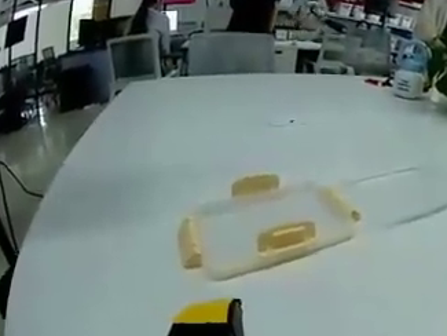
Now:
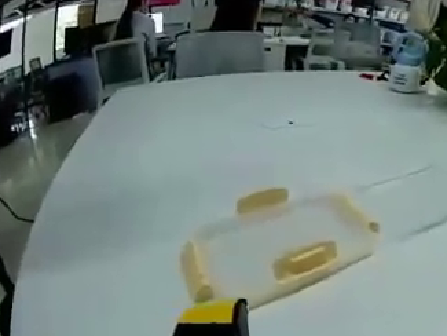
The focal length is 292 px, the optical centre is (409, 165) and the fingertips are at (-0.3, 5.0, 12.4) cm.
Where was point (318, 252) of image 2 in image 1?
[298, 230]
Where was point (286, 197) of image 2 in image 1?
[278, 184]
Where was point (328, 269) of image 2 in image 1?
[307, 247]
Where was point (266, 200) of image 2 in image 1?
[259, 185]
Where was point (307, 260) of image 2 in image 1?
[287, 236]
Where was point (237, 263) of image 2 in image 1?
[227, 237]
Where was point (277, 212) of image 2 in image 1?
[268, 197]
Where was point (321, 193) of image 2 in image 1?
[311, 184]
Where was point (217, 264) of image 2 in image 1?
[208, 236]
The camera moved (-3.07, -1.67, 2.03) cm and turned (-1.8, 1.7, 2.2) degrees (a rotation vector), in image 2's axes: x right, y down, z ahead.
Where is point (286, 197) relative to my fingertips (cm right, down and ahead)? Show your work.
In image 1: (278, 184)
Lens distortion: too large to triangulate
Estimated depth: about 30.0 cm
Right of the camera: about -13.5 cm
Down from the camera: about 3.6 cm
From the fingertips = (right, down, depth) - fingertips = (-13.5, 3.6, 30.0) - (-0.3, 5.0, 12.4) = (-13.2, -1.4, 17.6) cm
Between the fingers? no
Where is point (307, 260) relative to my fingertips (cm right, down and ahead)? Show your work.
In image 1: (287, 236)
Lens distortion: noticeable, but triangulation still works here
With the camera's turn undone = (287, 236) rotated by (1.8, -1.7, -2.2) degrees = (280, 232)
Disparity in y = 232 - 260 = -28 px
Pixels from centre = 232 - 165 = 67 px
Depth = (focal length * move down - pixels from centre * move ahead) / disparity = (292 * (-1.67) - 67 * 2.03) / (-28) = (-487.64 - 136.01) / (-28) = -623.65 / (-28) = 22.3 cm
Right of the camera: about -8.5 cm
Down from the camera: about 7.9 cm
From the fingertips = (right, down, depth) - fingertips = (-8.5, 7.9, 22.3) - (-0.3, 5.0, 12.4) = (-8.2, 2.9, 9.9) cm
Between the fingers? no
